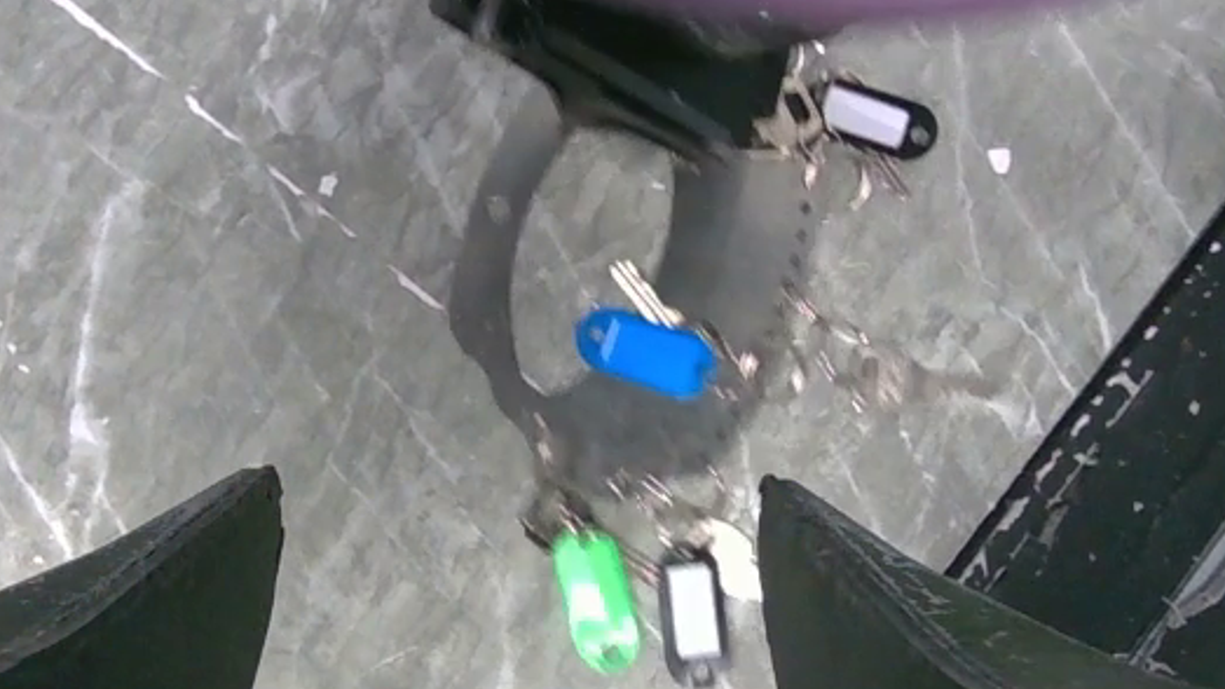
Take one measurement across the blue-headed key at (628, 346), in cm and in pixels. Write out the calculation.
Real size: about 4.9 cm
Opposite edges: (576, 329), (712, 374)
Size in pixels = sqrt((712 - 576)^2 + (374 - 329)^2) = 143 px
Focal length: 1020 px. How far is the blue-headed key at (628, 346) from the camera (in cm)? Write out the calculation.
Distance = focal length * real size / size in pixels = 1020 * 4.9 / 143 = 35.0 cm
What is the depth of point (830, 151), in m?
0.366
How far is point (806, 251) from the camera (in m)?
0.361
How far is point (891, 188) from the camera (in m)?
0.365
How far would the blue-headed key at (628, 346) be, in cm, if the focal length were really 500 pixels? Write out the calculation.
Distance = focal length * real size / size in pixels = 500 * 4.9 / 143 = 17.1 cm
